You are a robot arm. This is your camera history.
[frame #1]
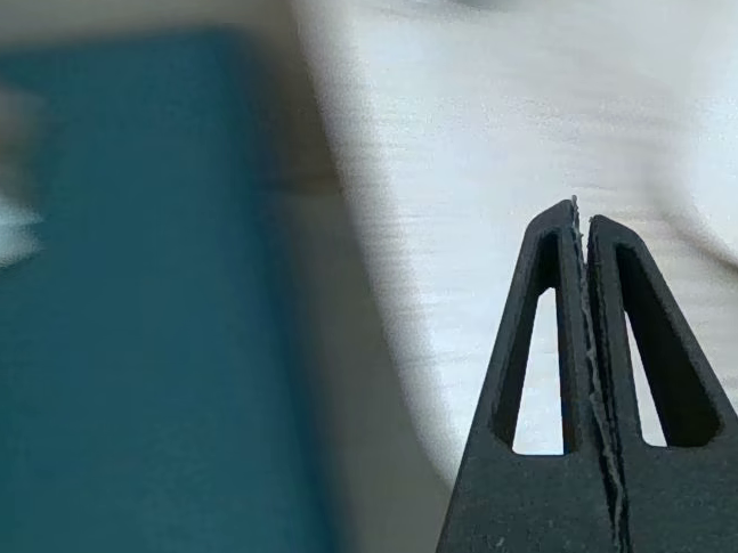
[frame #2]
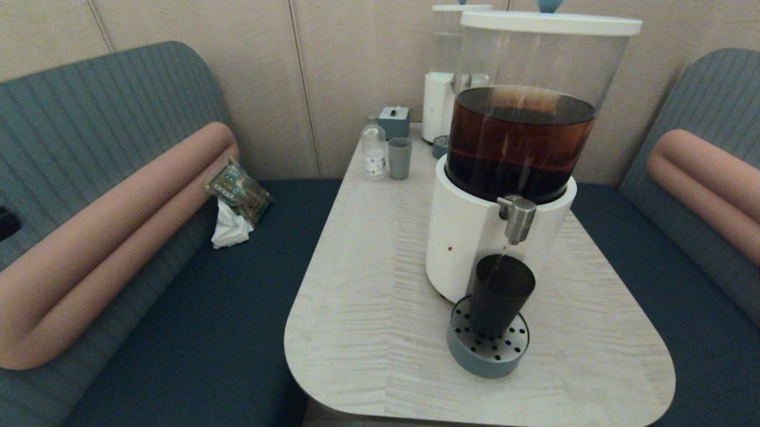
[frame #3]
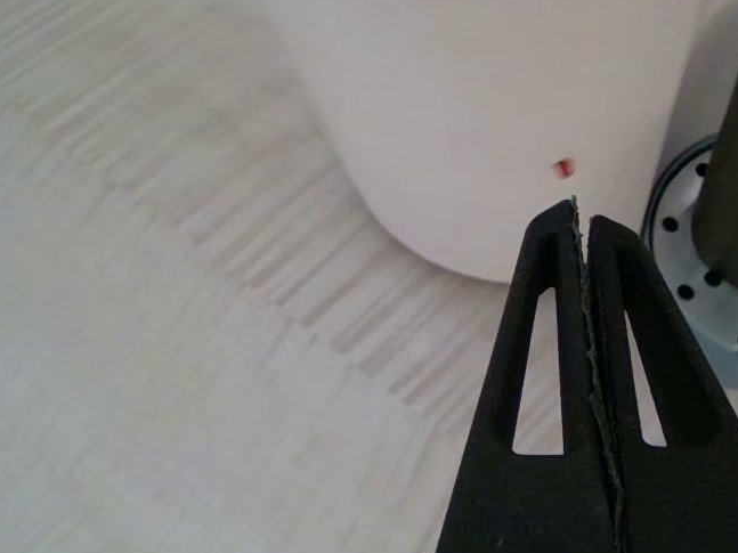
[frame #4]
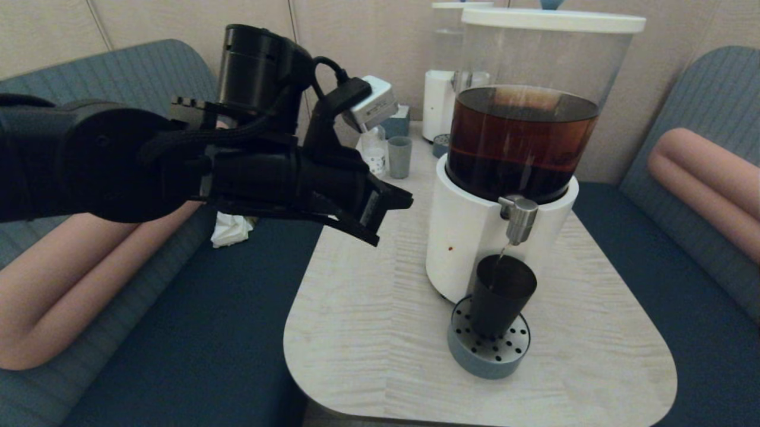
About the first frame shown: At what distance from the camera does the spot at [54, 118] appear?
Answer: Around 4.0 ft.
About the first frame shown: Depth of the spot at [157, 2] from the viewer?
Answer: It's roughly 4.6 ft from the lens.
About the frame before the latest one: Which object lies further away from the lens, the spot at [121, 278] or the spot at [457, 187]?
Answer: The spot at [121, 278] sits farther back.
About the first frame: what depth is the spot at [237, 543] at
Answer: That's 2.5 ft.
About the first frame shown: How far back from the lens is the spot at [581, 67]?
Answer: It's 2.5 ft away.
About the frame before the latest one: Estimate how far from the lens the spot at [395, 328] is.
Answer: The depth is 1.3 ft.
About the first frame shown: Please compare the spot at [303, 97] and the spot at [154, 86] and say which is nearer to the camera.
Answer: The spot at [154, 86] is closer.
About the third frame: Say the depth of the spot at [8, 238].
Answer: Approximately 1.5 ft.
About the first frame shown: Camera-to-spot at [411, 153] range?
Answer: That's 2.2 ft.
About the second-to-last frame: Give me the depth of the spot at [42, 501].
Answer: Its depth is about 1.3 ft.
